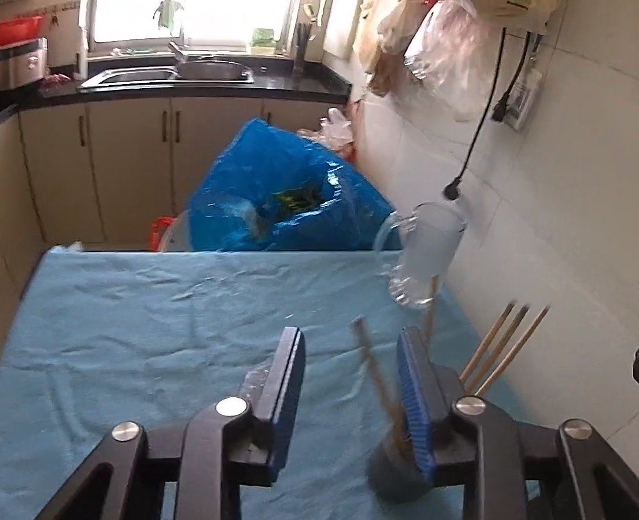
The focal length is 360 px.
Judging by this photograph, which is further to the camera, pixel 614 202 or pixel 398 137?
pixel 398 137

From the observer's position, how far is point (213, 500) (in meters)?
0.05

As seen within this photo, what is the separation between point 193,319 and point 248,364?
10.3 cm

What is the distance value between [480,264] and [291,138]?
49.5 centimetres

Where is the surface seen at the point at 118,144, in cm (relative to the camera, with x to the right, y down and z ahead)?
(-83.5, -45.8, 125.8)

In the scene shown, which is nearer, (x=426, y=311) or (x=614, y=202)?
(x=614, y=202)

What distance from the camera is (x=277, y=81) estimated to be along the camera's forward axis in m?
1.41

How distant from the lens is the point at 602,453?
4.9 cm

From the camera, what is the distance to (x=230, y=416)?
7.8cm

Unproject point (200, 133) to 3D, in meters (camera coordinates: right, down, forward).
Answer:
(-0.485, -0.499, 1.327)

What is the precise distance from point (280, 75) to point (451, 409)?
172.8cm

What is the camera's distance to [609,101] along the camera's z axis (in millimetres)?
350

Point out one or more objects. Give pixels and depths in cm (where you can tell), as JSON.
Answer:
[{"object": "dark round holder", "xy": [398, 473], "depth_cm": 27.0}, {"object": "glass mug", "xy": [425, 257]}, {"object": "blue plastic bag", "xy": [285, 197], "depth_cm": 86.5}, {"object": "blue tablecloth", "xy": [167, 333], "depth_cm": 44.2}]

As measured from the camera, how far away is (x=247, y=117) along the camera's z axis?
1338mm

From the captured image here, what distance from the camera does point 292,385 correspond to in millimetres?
96

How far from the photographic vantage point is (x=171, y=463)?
0.07 meters

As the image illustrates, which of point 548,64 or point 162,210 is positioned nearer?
point 548,64

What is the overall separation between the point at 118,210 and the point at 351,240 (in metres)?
1.23
